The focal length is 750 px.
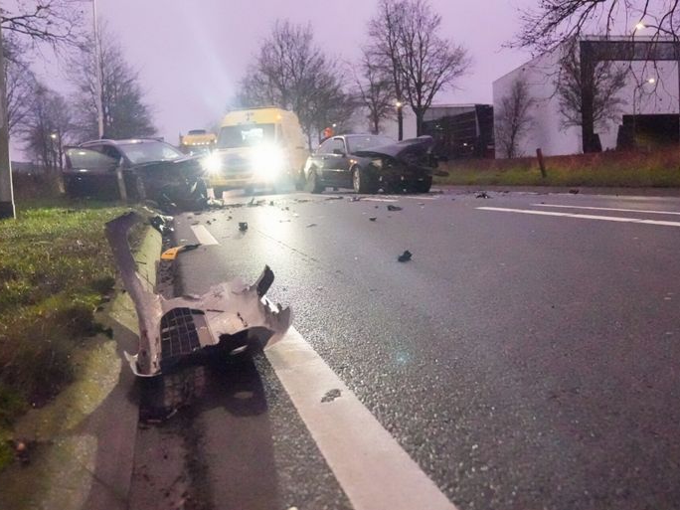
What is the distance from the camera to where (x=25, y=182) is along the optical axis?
21.7 meters

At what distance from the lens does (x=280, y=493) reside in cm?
239

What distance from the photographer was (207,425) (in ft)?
9.99

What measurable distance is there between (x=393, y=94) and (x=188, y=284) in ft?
142

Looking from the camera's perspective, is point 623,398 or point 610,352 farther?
point 610,352

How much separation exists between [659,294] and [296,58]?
50.7 metres

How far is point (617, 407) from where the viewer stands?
3.04 m

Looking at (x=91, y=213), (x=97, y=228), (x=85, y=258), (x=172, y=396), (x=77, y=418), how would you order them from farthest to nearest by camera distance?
1. (x=91, y=213)
2. (x=97, y=228)
3. (x=85, y=258)
4. (x=172, y=396)
5. (x=77, y=418)

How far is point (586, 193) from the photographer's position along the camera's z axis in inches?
712

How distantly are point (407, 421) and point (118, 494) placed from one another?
3.69ft

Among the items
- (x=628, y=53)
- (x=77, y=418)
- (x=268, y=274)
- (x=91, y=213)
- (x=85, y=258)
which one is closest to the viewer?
(x=77, y=418)

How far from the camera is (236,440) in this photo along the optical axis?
9.38 feet

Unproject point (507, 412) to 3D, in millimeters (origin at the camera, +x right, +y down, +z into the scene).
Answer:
(673, 631, 3028)

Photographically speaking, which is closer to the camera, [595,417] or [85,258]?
[595,417]

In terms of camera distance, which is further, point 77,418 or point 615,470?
point 77,418

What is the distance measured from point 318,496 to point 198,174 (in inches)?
558

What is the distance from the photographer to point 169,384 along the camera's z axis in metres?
3.56

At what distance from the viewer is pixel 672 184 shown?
60.0 feet

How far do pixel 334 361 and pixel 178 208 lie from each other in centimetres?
1319

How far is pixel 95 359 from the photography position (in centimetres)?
357

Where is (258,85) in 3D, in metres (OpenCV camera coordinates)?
(-5.93, -12.43, 55.04)

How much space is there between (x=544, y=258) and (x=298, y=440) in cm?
471

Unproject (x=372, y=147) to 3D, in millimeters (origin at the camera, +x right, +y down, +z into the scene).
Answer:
(844, -2807, 19691)
